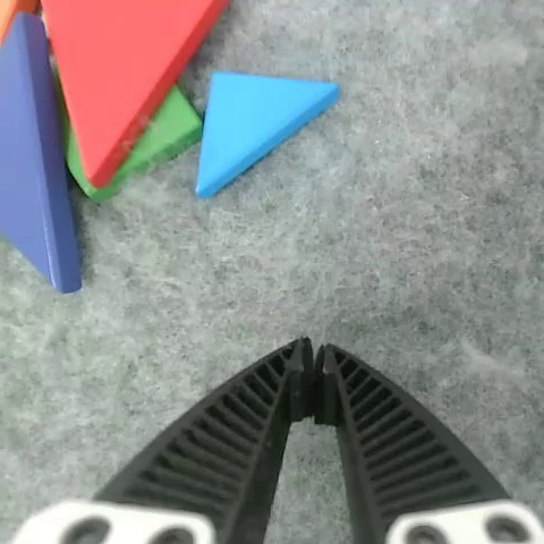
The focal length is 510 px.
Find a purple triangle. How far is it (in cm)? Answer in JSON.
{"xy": [25, 159], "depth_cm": 12.9}
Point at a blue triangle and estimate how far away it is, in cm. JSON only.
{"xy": [253, 119], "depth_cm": 13.6}
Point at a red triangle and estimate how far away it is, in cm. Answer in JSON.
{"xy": [121, 62], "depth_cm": 12.9}
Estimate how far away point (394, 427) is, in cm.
10.0
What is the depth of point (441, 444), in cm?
9.1
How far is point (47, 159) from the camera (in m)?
0.13
